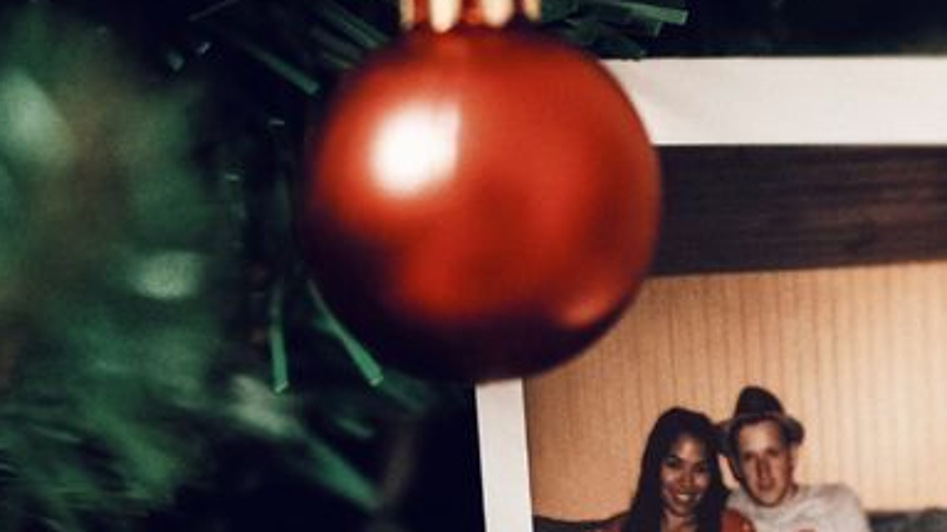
- What's the length of the vector from the red ornament ball @ (x=480, y=204) to the point at (x=513, y=429)?
[a] 5.8 centimeters [b] 3.3 centimeters [c] 1.9 centimeters [d] 10.3 centimeters
- [b] 3.3 centimeters
- Is the point at (x=293, y=530) nearer to the camera than the point at (x=513, y=429), or the other way round?
[a] the point at (x=513, y=429) [b] the point at (x=293, y=530)
- [a] the point at (x=513, y=429)
- Is the point at (x=70, y=221) nearer to the point the photo was taken from than the red ornament ball @ (x=480, y=204)?
[a] Yes [b] No
- [a] Yes
- Give the 3D distance separating the point at (x=70, y=221) and the point at (x=513, y=290).
[a] 7.5 centimeters [b] 4.7 centimeters
- [b] 4.7 centimeters
- In this photo, does the point at (x=513, y=290) lie less than 26 centimeters from the point the shot was taken from?
[a] Yes [b] No
- [a] Yes
